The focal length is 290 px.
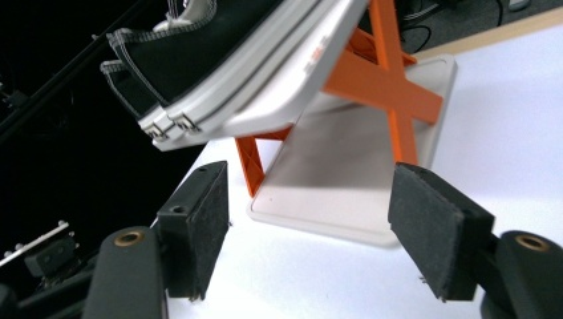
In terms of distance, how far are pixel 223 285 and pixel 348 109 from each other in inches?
11.59

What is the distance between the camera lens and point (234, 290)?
356 millimetres

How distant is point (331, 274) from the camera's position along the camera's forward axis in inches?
11.23

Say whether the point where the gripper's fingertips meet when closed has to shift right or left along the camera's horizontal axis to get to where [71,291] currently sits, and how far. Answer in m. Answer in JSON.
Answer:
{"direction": "left", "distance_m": 0.055}

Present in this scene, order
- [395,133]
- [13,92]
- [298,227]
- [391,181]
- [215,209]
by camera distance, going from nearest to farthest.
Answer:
[215,209] → [395,133] → [391,181] → [298,227] → [13,92]

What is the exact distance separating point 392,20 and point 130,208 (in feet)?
3.691

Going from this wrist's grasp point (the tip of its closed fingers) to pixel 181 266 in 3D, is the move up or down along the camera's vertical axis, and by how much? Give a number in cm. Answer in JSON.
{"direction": "down", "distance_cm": 1.8}

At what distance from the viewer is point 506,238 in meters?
0.064

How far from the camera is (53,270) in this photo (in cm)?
36.5

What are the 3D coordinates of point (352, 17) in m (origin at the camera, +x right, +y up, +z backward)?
(0.050, 0.099, -0.199)

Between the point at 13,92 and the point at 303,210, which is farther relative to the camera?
the point at 13,92

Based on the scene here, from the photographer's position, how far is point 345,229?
296mm

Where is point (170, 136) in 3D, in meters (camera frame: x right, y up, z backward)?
(-0.099, 0.022, -0.261)

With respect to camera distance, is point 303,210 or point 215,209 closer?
point 215,209

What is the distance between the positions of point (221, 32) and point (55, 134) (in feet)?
3.386

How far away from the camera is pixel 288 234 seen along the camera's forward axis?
355mm

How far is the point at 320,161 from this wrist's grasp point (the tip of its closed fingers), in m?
0.279

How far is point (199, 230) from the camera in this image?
7.5 centimetres

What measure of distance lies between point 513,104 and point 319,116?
0.798 feet

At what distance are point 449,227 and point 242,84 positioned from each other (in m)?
0.166

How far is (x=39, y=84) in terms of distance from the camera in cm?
93.8

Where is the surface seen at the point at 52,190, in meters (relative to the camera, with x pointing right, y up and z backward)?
(-0.762, -0.101, -0.955)

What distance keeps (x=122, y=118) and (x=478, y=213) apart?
1.220m

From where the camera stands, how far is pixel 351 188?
32.4cm

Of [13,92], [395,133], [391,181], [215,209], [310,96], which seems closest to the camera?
[215,209]

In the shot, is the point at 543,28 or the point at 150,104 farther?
the point at 543,28

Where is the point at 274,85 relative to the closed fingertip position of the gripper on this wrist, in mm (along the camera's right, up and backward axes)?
(-13, 59, -82)
